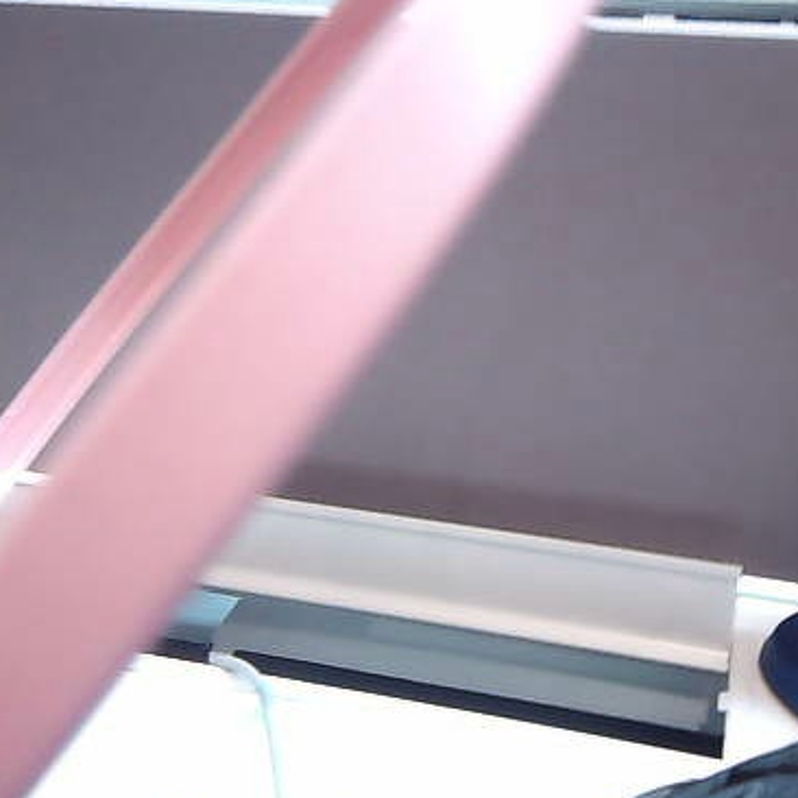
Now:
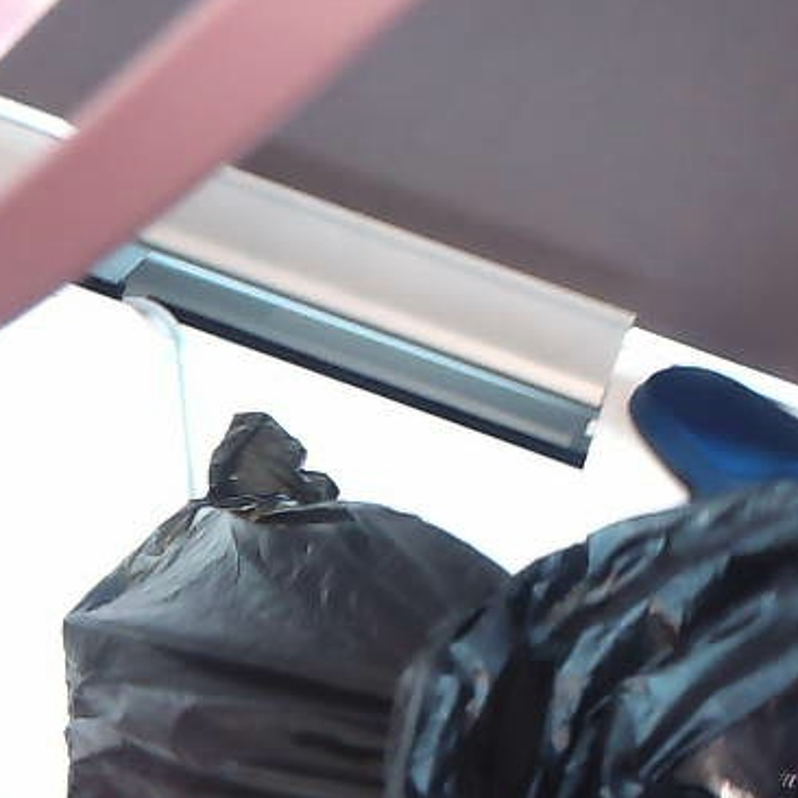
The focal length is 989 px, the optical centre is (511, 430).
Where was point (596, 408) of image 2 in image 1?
[724, 676]
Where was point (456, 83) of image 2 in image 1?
[501, 374]
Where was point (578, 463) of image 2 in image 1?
[715, 748]
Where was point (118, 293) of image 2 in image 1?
[204, 652]
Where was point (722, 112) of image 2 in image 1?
[778, 343]
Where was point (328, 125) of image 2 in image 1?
[386, 438]
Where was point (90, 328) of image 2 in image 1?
[176, 699]
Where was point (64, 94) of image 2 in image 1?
hidden
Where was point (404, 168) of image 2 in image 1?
[468, 463]
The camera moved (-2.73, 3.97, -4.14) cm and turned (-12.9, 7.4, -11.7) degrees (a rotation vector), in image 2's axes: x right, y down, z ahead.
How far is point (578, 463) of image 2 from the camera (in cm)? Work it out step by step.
Same point in image 1: (715, 748)
Lens distortion: small
Corrected for the turn = (715, 748) rotated by (12.9, -7.4, 11.7) degrees = (536, 533)
Parallax in y = 533 − 463 = 70 px
Pixels from centre = 533 − 430 = 103 px
Depth = (focal length × move down − pixels from centre × move ahead) / parallax = (989 × 3.97 − 103 × (-4.14)) / 70 = (3926.33 − (-426.42)) / 70 = 4352.75 / 70 = 62.2 cm
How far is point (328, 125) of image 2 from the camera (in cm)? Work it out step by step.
Same point in image 1: (386, 438)
Lens distortion: small
Corrected for the turn = (386, 438) rotated by (12.9, -7.4, 11.7) degrees = (273, 170)
Parallax in x = 273 − 328 = -55 px
Pixels from centre = 273 − 511 = -238 px
Depth = (focal length × move right − pixels from centre × move ahead) / parallax = (989 × (-2.73) − (-238) × (-4.14)) / (-55) = (-2699.97 − 985.32) / (-55) = -3685.29 / (-55) = 67.0 cm
